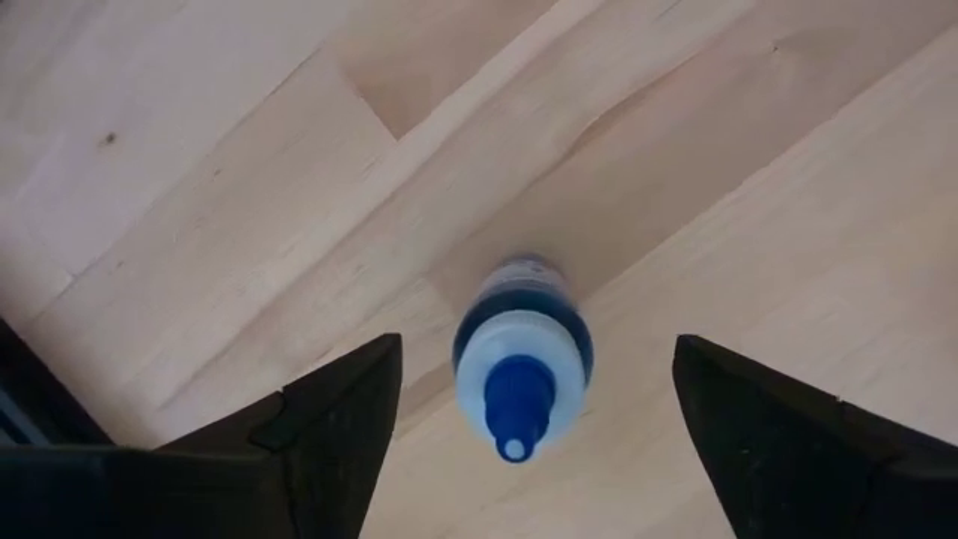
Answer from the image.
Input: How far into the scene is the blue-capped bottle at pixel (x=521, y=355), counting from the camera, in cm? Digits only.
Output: 9.6
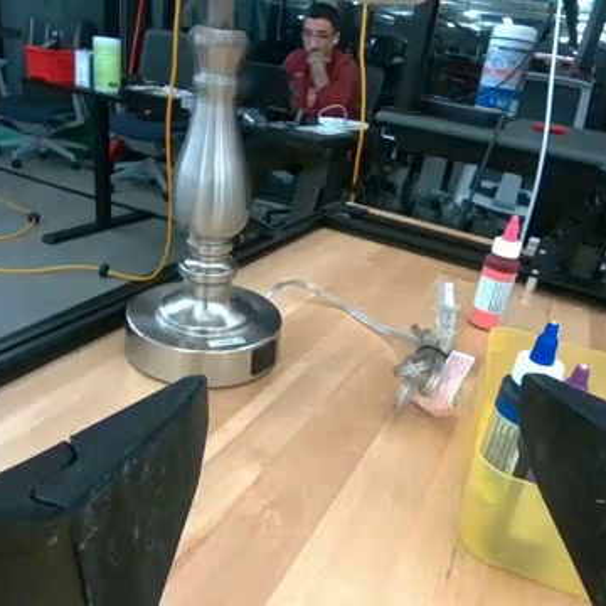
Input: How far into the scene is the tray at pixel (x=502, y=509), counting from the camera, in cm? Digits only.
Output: 26.7
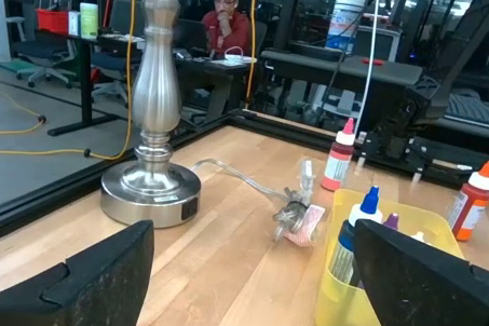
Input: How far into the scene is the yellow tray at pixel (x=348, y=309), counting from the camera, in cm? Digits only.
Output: 26.6
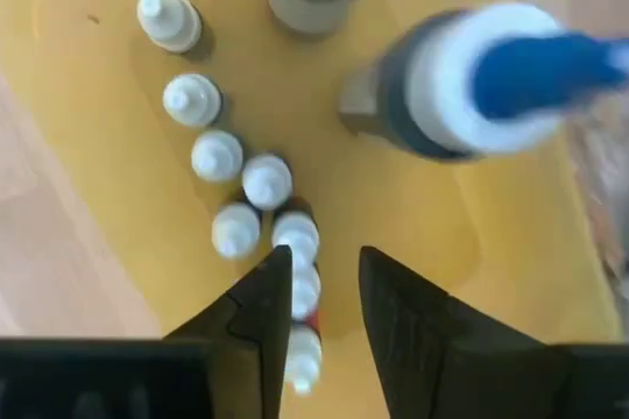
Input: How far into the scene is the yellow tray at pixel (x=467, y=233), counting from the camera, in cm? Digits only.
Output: 18.2
